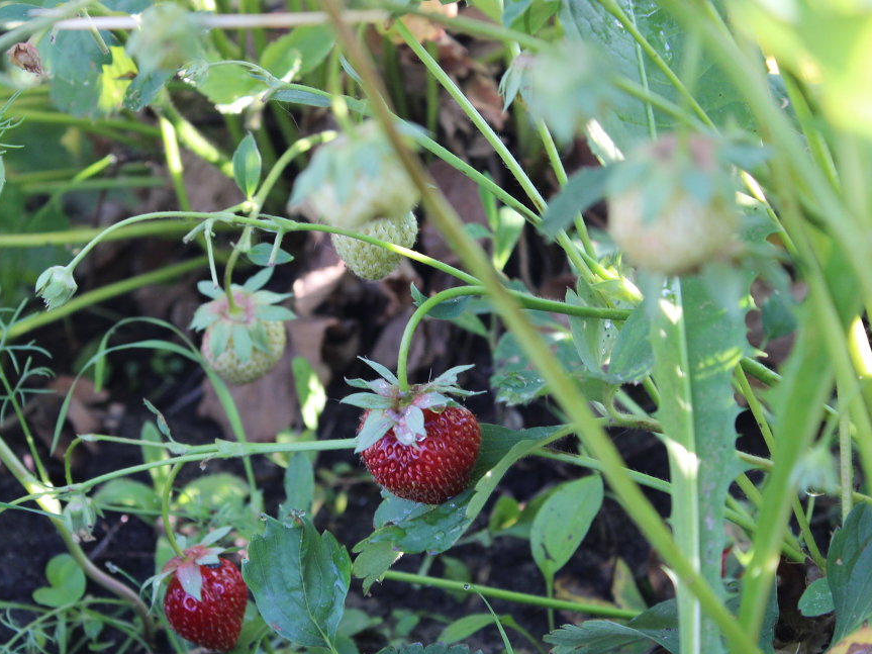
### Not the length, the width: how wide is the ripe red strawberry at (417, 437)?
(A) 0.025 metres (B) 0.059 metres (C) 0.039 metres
(A) 0.025 metres

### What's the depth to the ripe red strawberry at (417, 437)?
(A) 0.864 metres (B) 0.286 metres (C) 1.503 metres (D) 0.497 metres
(B) 0.286 metres

